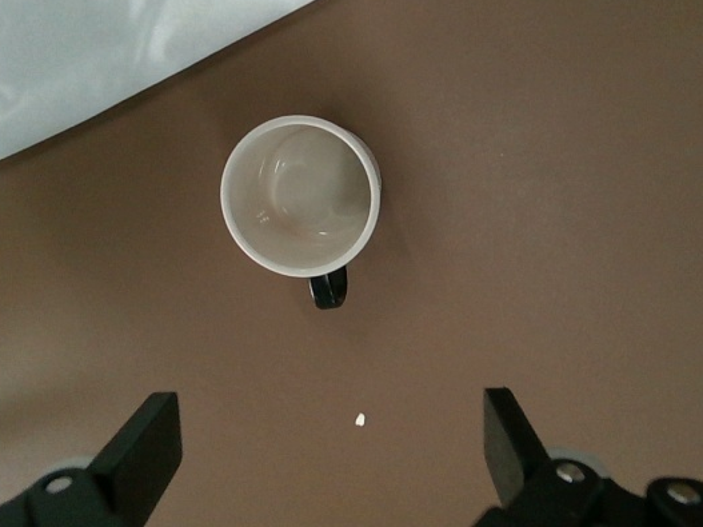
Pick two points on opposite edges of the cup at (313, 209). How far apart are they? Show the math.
True size ≈ 9.6 cm
Edge pixels: (223, 172), (371, 234)
Apparent size = √((371 − 223)² + (234 − 172)²) = 160 px
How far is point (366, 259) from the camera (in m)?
0.39
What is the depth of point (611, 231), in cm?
36.9
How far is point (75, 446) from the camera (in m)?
0.43
